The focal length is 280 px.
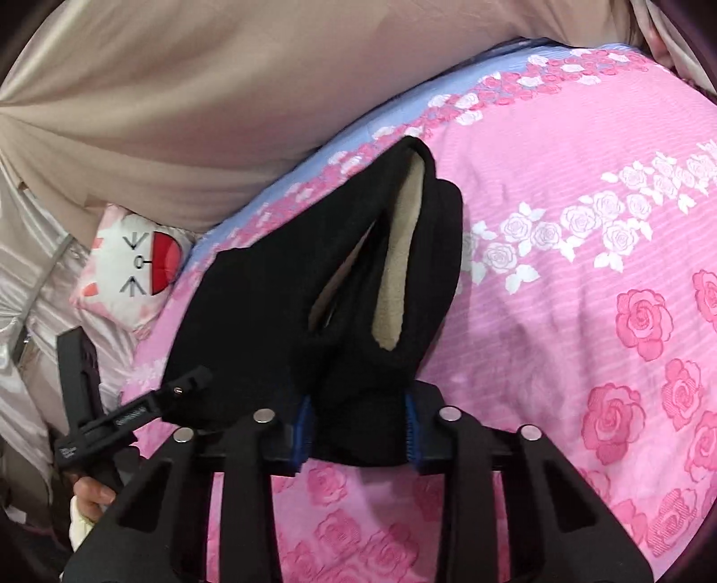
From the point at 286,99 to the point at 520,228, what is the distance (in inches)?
14.78

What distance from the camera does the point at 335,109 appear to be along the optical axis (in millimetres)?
374

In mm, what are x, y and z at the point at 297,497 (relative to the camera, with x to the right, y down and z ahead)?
(-37, 130, 139)

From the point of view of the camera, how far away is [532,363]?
4.16 inches

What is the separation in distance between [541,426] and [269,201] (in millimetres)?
559

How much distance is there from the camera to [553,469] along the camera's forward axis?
1.93 inches

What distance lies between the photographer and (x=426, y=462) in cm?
6.4

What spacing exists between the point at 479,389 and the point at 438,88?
0.435m

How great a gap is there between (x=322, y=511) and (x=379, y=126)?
1.562 feet

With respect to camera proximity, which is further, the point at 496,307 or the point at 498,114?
the point at 498,114

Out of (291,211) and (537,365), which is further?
(291,211)

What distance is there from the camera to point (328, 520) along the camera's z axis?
11.9cm

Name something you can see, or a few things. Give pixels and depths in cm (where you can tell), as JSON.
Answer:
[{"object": "pants", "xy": [269, 287]}, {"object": "white cushion", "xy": [130, 269], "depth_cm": 59.9}]

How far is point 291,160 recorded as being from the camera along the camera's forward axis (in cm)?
49.7

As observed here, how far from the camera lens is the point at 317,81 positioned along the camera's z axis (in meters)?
0.313

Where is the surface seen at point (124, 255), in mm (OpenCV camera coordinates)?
(-663, -104, 588)

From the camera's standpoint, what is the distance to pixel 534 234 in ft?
0.457

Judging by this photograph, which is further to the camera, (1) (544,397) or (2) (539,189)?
(2) (539,189)
